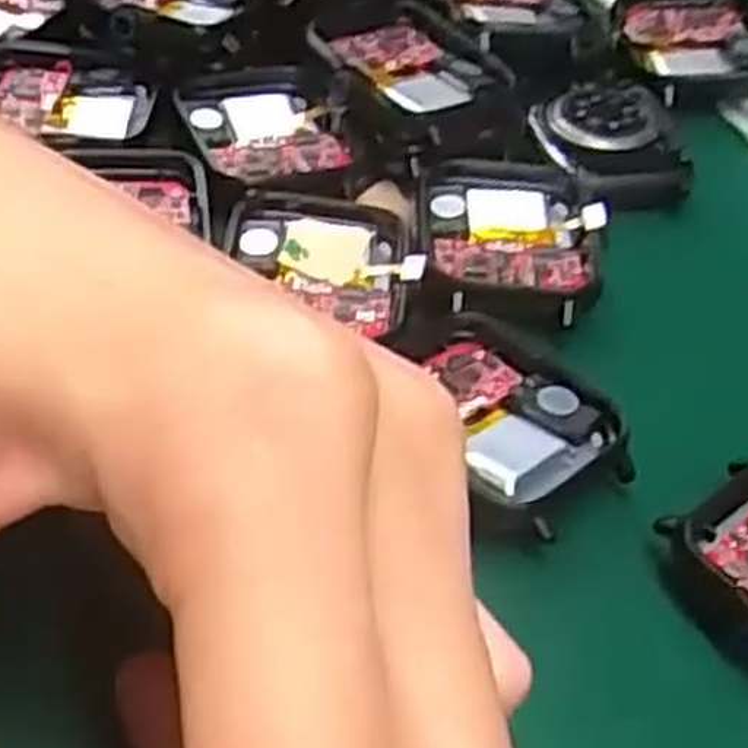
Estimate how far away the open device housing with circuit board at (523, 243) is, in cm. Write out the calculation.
Opposite edges: (416, 231), (605, 231)
True size ≈ 3.9 cm
Apparent size = 605 - 416 = 189 px
Focal length ≈ 1140 px
Depth = focal length * true size / apparent size = 1140 * 3.9 / 189 = 23.5 cm
